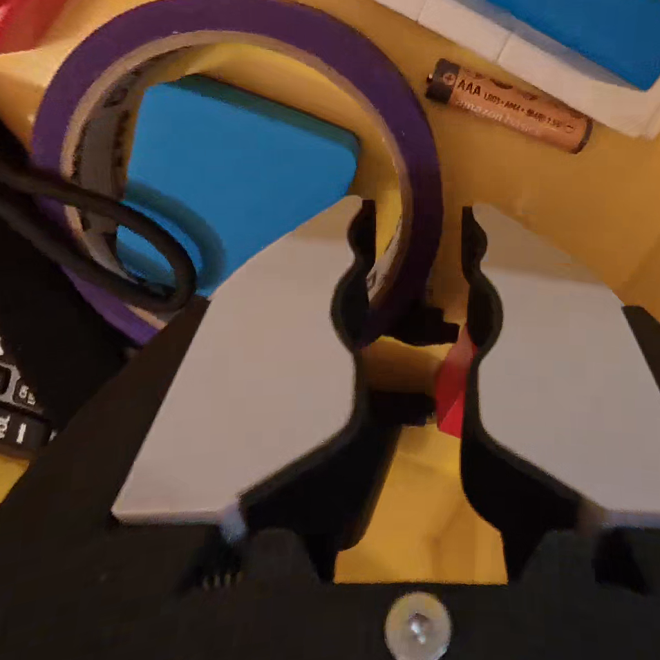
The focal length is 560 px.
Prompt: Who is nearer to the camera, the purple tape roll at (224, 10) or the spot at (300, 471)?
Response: It's the spot at (300, 471).

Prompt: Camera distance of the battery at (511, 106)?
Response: About 12.6 cm.

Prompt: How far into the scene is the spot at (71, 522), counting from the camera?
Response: Close to 7.2 cm.

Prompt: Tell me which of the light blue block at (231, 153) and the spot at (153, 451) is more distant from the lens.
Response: The light blue block at (231, 153) sits farther back.

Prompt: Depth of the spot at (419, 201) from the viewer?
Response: Approximately 12.6 cm.

